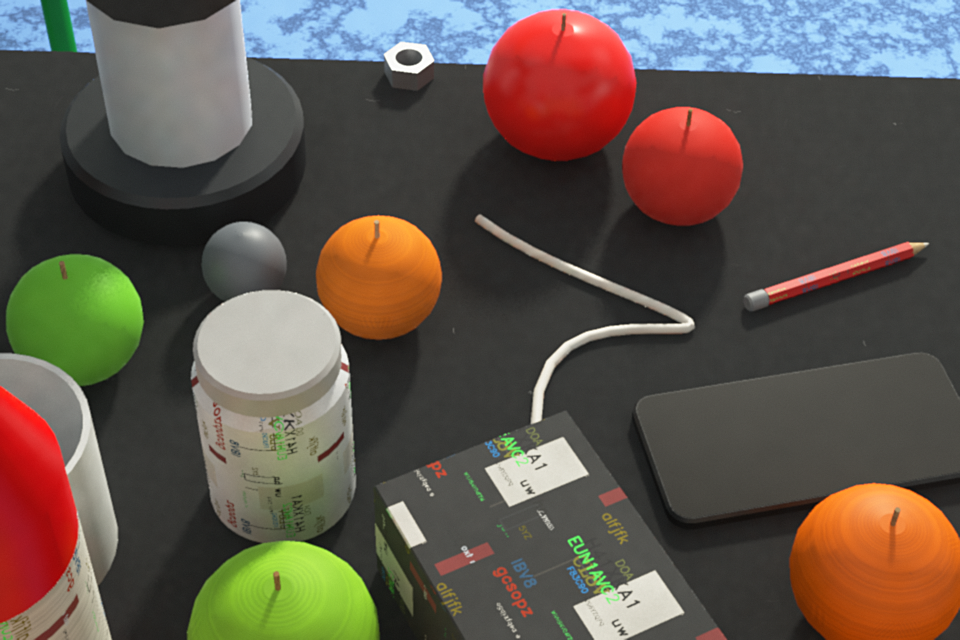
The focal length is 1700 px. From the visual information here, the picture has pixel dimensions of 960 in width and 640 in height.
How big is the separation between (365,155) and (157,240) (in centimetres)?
13.1

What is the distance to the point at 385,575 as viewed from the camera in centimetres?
75.9

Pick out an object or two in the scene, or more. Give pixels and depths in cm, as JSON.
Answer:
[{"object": "phone", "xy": [799, 438], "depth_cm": 81.4}]

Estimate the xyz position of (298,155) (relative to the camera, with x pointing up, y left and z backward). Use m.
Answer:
(0.089, 0.098, -0.918)

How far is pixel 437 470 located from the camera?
728mm

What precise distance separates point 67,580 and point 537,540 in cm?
20.2

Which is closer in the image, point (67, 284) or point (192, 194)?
point (67, 284)

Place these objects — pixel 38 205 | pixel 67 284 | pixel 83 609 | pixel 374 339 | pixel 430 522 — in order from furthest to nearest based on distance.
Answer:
pixel 38 205, pixel 374 339, pixel 67 284, pixel 430 522, pixel 83 609

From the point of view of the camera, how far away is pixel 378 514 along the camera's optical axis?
0.73 meters

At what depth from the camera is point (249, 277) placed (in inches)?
33.35

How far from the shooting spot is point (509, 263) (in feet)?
2.95

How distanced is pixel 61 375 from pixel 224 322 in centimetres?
7.6

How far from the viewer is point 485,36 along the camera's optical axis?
7.527 ft

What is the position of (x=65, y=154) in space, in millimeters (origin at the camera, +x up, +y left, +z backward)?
(88, 220, -903)

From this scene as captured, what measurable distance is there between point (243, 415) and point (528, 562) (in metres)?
0.13

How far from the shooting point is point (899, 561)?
69.9cm

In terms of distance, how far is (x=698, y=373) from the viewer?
85.1cm

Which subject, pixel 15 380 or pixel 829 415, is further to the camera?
pixel 829 415
